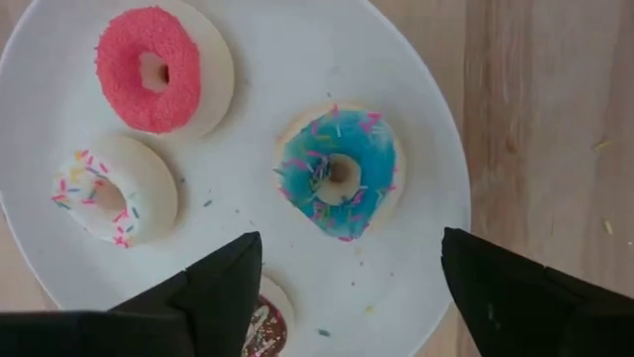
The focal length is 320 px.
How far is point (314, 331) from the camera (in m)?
0.152
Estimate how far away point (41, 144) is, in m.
0.145
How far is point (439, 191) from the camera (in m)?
0.127
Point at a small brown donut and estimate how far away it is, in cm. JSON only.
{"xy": [260, 327], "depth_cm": 14.8}
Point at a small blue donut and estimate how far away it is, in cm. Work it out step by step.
Position in the image: (339, 173)
Edges: (303, 212), (384, 121)
Size in the image = sqrt((384 - 303)^2 + (212 - 121)^2) = 122 px
Real size: about 4.3 cm
Distance = focal length * real size / size in the image = 320 * 4.3 / 122 = 11.3 cm
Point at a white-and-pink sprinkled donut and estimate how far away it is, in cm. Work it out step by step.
Position in the image: (104, 193)
Edges: (87, 230), (154, 153)
Size in the image = sqrt((154 - 87)^2 + (230 - 153)^2) = 102 px
Real size: about 4.6 cm
Distance = focal length * real size / size in the image = 320 * 4.6 / 102 = 14.4 cm
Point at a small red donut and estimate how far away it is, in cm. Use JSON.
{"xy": [150, 67], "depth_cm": 11.7}
